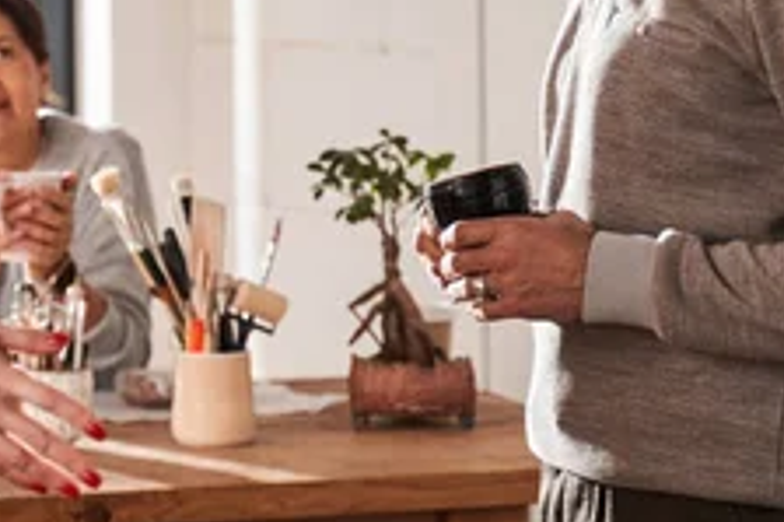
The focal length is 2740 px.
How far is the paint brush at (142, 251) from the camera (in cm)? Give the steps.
Edges: (98, 170), (183, 328)
Physical size across the view ≈ 20.2 cm
Apparent size = sqrt((183 - 98)^2 + (328 - 170)^2) = 179 px
Depth = focal length * physical size / apparent size = 2740 * 20.2 / 179 = 309.2 cm
